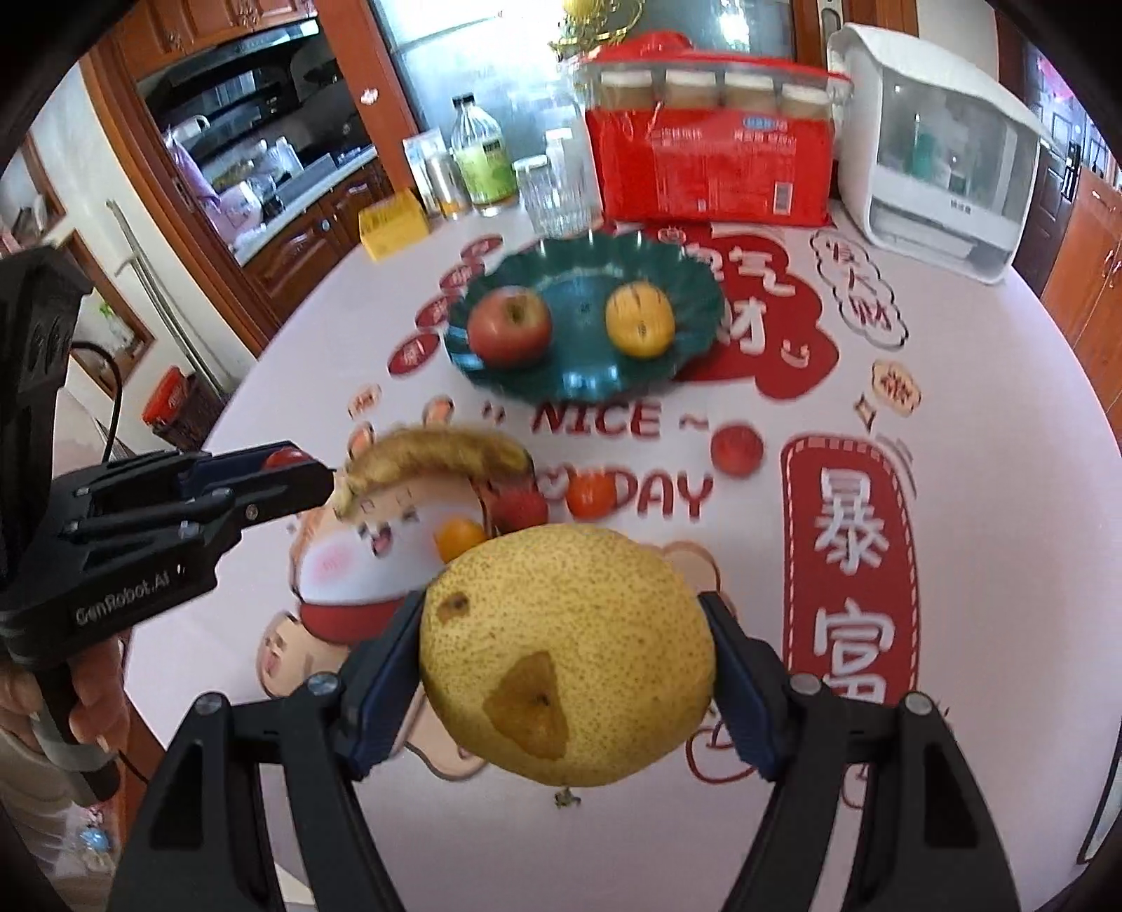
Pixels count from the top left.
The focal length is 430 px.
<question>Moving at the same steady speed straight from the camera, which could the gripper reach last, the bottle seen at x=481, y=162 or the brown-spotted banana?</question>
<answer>the bottle</answer>
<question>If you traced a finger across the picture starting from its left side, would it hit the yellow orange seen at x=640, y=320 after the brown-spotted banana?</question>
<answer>yes</answer>
